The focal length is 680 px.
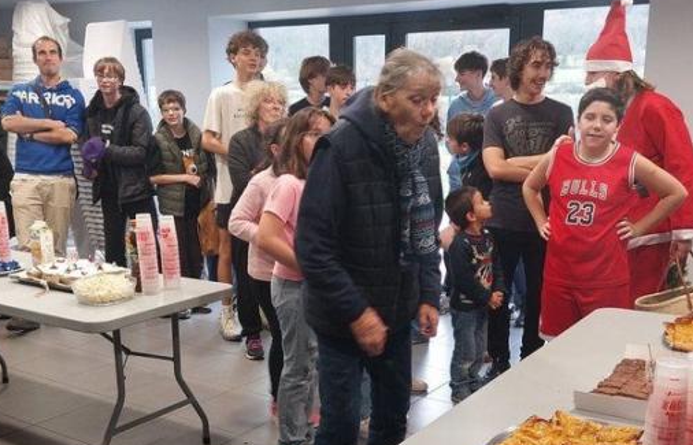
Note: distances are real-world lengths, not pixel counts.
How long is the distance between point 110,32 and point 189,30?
66 cm

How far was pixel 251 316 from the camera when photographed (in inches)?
138

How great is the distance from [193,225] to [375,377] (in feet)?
9.17

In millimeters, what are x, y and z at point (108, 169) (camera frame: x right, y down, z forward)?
(-1444, -325, 4203)

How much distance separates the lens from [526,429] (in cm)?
114

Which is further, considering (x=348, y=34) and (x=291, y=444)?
(x=348, y=34)

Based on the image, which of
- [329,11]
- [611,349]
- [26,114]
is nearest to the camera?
[611,349]

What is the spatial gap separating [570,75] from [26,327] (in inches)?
157

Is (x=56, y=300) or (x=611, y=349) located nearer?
(x=611, y=349)

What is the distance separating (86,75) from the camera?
615cm

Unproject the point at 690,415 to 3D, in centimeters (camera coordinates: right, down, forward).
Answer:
(46, 26, 90)

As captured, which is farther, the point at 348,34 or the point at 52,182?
the point at 348,34

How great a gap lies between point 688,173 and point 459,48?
3202 mm

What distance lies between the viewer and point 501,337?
305 centimetres

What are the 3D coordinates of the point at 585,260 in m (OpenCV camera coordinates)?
(0.77, 0.12, 2.18)

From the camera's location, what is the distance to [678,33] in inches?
155

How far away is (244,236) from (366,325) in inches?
37.4

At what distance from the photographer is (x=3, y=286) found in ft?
8.40

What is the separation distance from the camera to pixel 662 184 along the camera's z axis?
7.18 feet

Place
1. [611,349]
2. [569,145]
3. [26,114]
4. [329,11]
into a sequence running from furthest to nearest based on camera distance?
[329,11] > [26,114] > [569,145] > [611,349]

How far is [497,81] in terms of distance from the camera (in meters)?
4.25

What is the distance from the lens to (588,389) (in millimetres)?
1355

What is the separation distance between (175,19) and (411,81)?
16.5 ft
